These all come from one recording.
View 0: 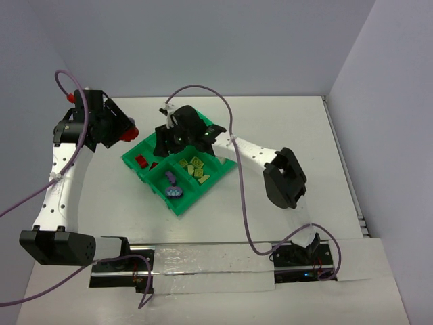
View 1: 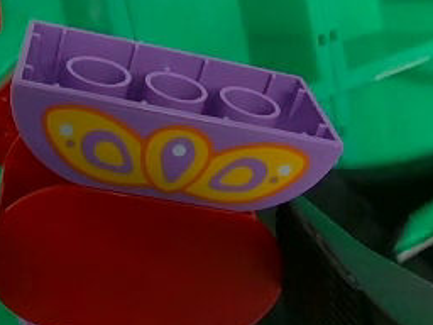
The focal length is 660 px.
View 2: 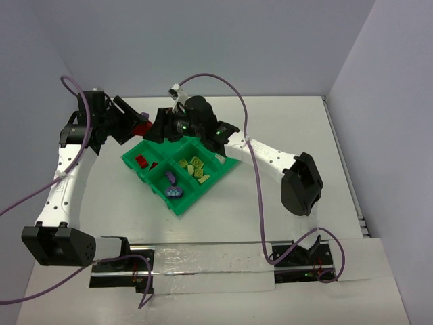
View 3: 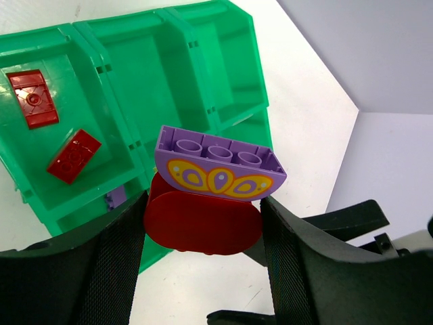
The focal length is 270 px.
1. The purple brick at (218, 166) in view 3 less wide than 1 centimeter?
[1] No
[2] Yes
[1] No
